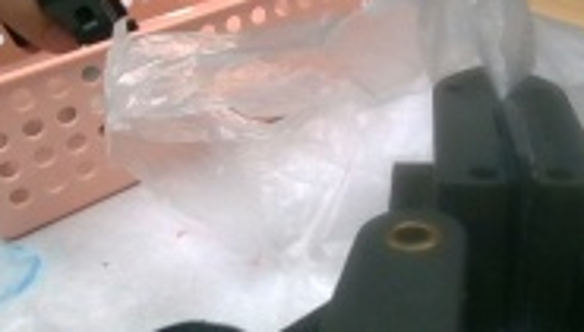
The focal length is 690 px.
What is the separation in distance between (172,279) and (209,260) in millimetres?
17

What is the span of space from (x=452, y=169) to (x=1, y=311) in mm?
280

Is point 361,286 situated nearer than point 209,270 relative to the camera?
Yes

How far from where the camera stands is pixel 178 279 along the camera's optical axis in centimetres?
31.6

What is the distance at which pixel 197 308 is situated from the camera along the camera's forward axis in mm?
301

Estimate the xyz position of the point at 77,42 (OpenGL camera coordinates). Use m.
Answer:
(-0.107, 0.064, -0.375)

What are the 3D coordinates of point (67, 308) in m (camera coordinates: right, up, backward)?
(-0.089, -0.058, -0.313)

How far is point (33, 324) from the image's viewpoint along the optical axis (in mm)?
310

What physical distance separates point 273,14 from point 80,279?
0.528ft

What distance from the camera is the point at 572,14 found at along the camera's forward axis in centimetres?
50.3

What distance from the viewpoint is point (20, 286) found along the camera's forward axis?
1.082ft

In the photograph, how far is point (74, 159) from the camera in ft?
1.160

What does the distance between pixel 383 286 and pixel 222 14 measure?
31.0 cm

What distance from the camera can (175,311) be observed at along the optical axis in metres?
0.301

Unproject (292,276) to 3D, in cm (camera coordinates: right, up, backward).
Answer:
(0.2, -4.7, -30.5)

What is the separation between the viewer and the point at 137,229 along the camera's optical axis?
35.1 cm

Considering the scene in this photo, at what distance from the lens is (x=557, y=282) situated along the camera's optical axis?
0.254 feet

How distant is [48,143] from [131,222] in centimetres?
5.2

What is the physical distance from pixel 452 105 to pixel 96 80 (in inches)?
10.51
